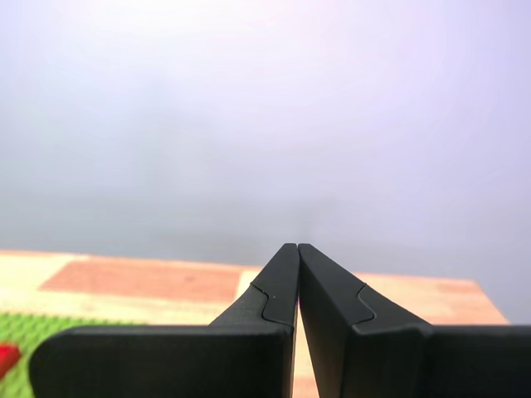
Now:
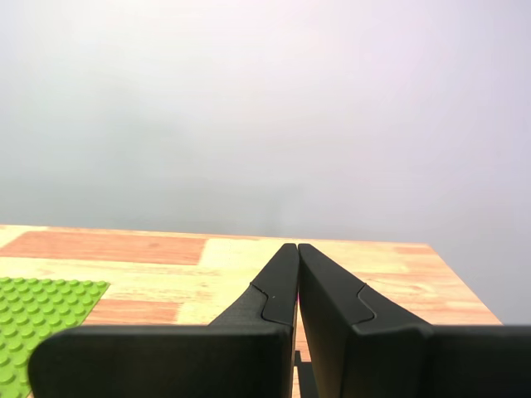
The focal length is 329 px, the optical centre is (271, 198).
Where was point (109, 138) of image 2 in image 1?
[145, 156]
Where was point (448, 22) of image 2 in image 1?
[493, 31]
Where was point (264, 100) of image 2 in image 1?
[296, 117]
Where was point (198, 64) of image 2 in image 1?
[230, 83]
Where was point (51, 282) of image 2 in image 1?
[93, 320]
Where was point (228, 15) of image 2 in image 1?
[260, 34]
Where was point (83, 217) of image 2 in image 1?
[120, 232]
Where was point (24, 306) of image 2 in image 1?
hidden
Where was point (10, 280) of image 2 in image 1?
[56, 318]
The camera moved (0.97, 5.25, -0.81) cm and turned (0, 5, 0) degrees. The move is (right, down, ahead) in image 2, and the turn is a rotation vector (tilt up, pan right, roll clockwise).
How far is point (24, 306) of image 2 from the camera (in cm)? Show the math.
Same point in image 1: hidden, so can't triangulate
Depth by eye ~ 35.4 cm
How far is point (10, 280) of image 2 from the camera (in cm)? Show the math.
Same point in image 1: (56, 318)
Lens distortion: small
Without the rotation = (56, 318) rotated by (0, -5, 0) degrees = (12, 326)
Disparity in y = 326 - 280 = 46 px
Pixels from centre = 326 - 198 = 128 px
Depth = (focal length * move down - pixels from centre * move ahead) / disparity = (329 * 5.25 - 128 * (-0.81)) / 46 = (1727.25 - (-103.68)) / 46 = 1830.93 / 46 = 39.8 cm
